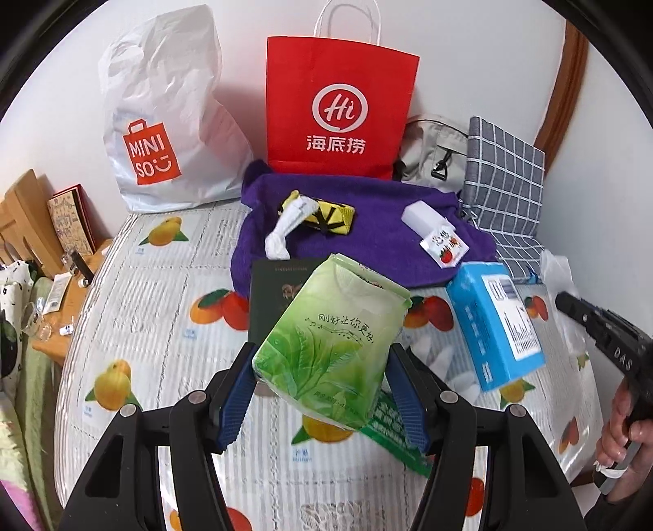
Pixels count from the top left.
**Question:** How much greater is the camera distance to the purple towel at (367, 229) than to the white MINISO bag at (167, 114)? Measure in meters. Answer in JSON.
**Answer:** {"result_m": 0.163}

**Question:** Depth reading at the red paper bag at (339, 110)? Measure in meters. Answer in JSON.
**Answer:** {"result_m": 0.320}

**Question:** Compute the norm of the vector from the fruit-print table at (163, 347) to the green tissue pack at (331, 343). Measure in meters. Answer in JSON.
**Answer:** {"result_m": 0.225}

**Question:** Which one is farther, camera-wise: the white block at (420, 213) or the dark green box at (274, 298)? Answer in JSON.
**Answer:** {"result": "white block"}

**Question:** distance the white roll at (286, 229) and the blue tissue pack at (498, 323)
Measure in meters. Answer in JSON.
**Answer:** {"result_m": 0.279}

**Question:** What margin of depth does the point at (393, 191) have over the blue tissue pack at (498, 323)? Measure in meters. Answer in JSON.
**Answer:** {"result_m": 0.189}

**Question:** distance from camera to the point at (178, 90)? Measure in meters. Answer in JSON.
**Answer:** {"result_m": 0.197}

